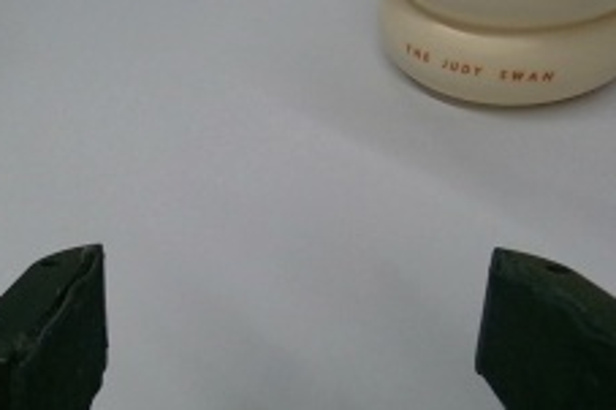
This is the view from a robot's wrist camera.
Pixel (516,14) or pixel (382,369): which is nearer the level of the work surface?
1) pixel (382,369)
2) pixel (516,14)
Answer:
1) pixel (382,369)
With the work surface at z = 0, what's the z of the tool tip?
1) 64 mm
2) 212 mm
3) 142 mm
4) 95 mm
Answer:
1) 64 mm
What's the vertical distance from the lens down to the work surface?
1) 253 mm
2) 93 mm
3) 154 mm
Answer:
3) 154 mm
